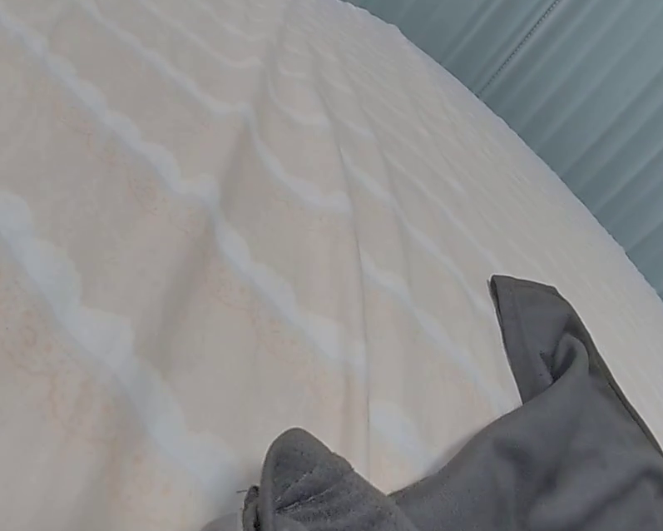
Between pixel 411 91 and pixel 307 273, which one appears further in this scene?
pixel 411 91

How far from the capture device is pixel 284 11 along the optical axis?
529 millimetres

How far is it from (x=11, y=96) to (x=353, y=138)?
23.9 cm

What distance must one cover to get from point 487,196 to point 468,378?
0.995 ft

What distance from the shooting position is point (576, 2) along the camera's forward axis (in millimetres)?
1261

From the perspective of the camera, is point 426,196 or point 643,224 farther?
point 643,224

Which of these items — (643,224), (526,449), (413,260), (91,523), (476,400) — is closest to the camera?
(91,523)

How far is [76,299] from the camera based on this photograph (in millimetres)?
117

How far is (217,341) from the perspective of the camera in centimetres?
13.9

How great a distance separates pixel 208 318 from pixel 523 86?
5.334ft

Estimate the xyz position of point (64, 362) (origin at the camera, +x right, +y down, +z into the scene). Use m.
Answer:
(-0.074, 0.027, 0.103)

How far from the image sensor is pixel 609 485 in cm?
21.6

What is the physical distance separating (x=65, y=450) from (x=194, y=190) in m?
0.120

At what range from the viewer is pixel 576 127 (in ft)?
4.649

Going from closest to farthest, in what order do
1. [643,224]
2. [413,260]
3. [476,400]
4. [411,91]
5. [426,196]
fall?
[476,400] < [413,260] < [426,196] < [411,91] < [643,224]

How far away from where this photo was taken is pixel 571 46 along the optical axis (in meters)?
1.325

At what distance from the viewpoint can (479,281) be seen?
303 millimetres

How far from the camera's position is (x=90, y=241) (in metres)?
0.133

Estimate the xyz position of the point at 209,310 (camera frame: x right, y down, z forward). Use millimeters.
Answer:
(-42, 16, 145)

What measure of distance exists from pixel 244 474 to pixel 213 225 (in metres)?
0.100

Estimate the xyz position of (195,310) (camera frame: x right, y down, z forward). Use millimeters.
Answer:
(-46, 15, 141)

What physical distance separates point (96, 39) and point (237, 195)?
14.5cm

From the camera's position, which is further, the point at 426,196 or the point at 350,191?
the point at 426,196
